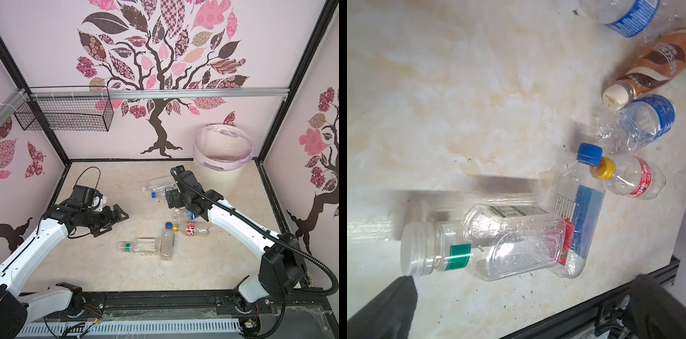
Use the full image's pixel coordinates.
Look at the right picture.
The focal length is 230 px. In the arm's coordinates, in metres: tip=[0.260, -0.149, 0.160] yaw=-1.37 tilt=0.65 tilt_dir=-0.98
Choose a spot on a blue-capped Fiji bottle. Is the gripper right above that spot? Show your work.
Blue-capped Fiji bottle: at (579, 213)
Where the gripper would land: (426, 185)
Gap right in the image ~ 0.160 m
Gap up in the image ~ -0.052 m
Image right, in the arm's axes = (cos(yaw), sin(yaw)) = (cos(-1.37), sin(-1.37)) = (0.199, -0.980)
Image up, in the arm's axes = (-sin(yaw), cos(yaw)) = (0.980, 0.199)
Move = gap right * image right + gap up * image up = 0.160 * (0.199, -0.980) + (-0.052) * (0.980, 0.199) = (-0.019, -0.167) m
New position = tip + move = (0.260, -0.149) + (-0.019, -0.167) = (0.241, -0.316) m
Distance to move = sqrt((-0.019)**2 + (-0.167)**2) = 0.168 m
Lined up (within 0.02 m)? 0.168 >= 0.02, so no
